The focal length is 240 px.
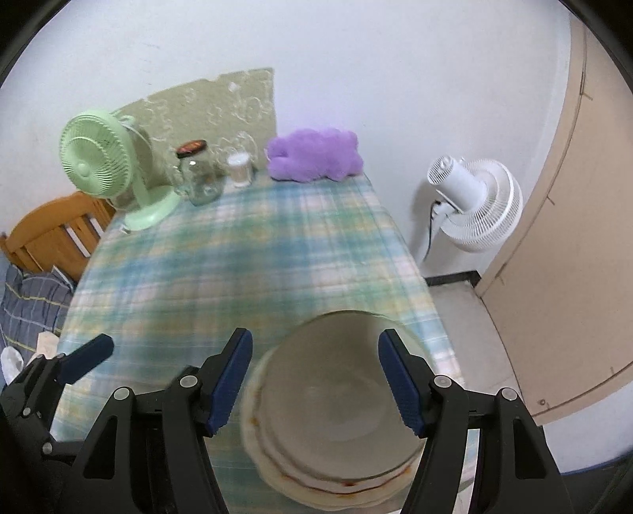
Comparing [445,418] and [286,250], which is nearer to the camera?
[445,418]

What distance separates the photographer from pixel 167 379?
260 millimetres

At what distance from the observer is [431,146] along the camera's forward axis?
601 mm

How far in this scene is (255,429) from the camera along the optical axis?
0.196 meters

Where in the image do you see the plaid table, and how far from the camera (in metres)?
[237, 257], 0.400 metres

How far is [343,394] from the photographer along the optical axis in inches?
6.37

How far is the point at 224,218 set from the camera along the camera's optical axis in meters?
0.473

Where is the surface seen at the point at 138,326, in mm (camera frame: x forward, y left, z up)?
(308, 282, -90)

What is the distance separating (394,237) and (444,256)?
0.779 m

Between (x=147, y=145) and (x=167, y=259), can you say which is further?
(x=147, y=145)

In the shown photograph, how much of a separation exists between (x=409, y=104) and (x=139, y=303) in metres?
0.758

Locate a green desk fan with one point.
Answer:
(103, 166)

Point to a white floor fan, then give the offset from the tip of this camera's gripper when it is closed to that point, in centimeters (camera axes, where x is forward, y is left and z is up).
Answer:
[475,206], offset (39.9, -42.6, 20.7)

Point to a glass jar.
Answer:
(198, 174)

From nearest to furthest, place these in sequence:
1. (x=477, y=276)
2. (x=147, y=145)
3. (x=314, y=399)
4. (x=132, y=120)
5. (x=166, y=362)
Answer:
(x=314, y=399), (x=166, y=362), (x=132, y=120), (x=147, y=145), (x=477, y=276)

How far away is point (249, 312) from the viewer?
33.3 cm

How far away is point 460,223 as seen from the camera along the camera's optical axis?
576 mm

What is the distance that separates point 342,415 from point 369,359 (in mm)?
47

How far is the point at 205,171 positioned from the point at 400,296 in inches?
17.87

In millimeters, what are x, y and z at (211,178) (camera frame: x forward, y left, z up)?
(477, 227, 202)

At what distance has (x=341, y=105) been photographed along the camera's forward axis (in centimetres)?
49.9

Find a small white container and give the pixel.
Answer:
[239,168]

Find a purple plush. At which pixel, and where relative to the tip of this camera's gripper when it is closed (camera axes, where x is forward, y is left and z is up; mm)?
(313, 154), offset (379, 4, 298)
